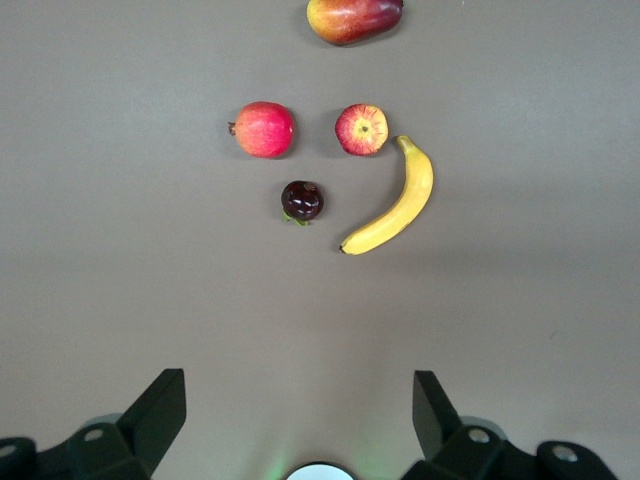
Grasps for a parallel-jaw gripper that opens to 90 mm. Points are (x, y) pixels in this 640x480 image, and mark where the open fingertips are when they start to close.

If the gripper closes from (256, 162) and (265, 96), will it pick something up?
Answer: Yes

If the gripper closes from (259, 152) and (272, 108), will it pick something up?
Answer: No

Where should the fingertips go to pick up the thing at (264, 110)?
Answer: [[259, 163], [272, 97]]

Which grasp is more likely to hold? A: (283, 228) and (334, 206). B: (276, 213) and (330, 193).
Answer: B

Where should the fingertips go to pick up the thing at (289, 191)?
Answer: [[278, 185], [327, 213]]

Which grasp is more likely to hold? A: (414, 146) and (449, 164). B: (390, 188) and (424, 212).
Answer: B

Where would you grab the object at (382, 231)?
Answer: [[383, 200], [418, 218]]

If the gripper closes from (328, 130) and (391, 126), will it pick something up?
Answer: Yes

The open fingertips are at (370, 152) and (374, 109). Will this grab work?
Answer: No

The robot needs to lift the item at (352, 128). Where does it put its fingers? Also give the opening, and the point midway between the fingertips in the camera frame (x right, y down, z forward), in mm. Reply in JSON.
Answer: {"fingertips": [[345, 101], [374, 159]], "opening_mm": 89, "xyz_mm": [51, -157, 535]}

